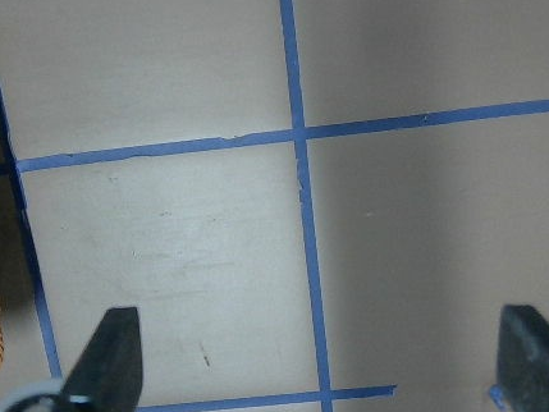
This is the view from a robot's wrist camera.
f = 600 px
What's the 3D distance the spot at 183,108 to the spot at 204,398?
(A) 10 inches
(B) 7 inches
(C) 16 inches
(D) 4 inches
(A)
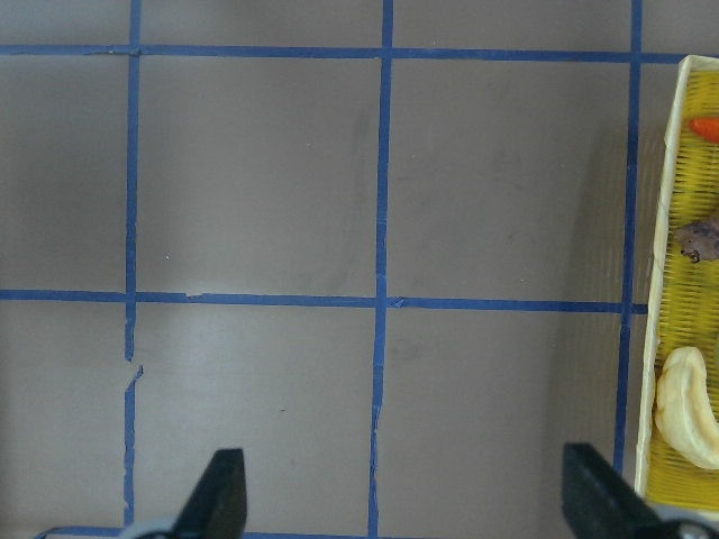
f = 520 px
What's the 3D distance the spot at 65,254 to the spot at 438,359?
(A) 15 inches
(B) 9 inches
(A)
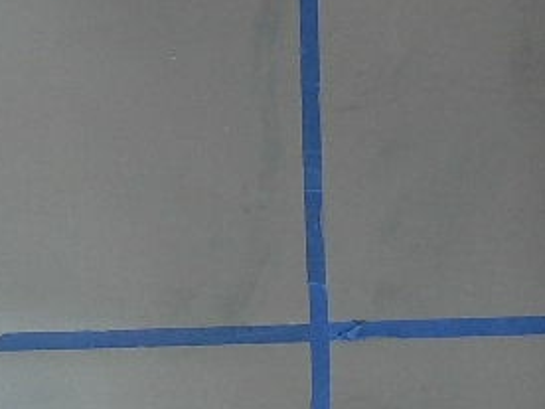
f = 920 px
What's the 3D distance the spot at 342,8 to the spot at 439,113, in inches? A rough figure will do.
3 inches
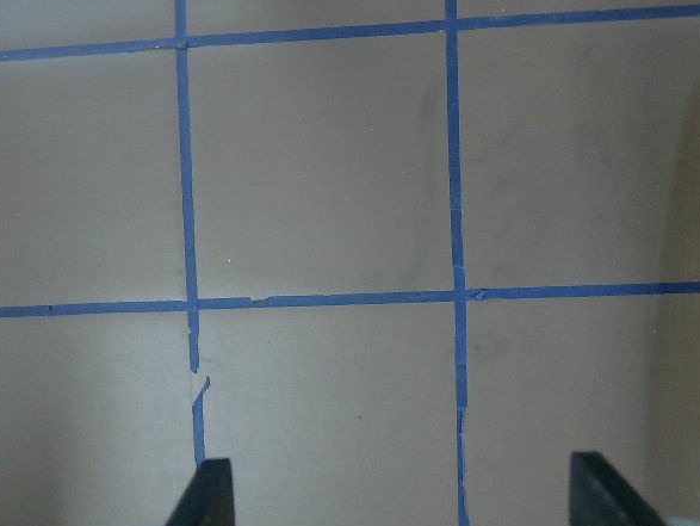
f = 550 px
What's the 3D distance the spot at 307,147 to the spot at 431,384?
(A) 9 inches
(B) 5 inches
(A)
